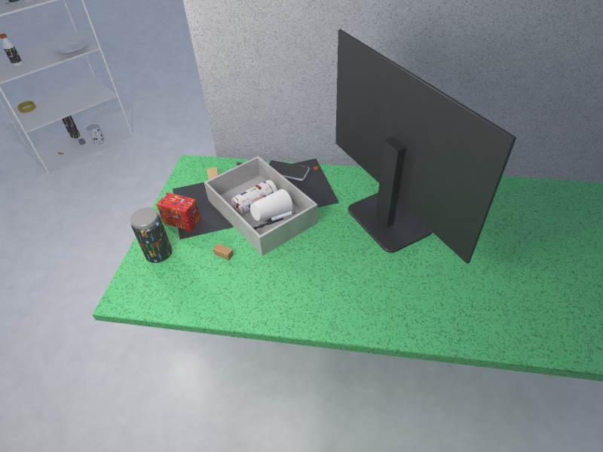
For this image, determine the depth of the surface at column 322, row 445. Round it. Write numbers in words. One hundred fifty-three centimetres.
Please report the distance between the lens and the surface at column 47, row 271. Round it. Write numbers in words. Two hundred eleven centimetres.
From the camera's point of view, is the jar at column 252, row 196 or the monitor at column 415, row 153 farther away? The jar.
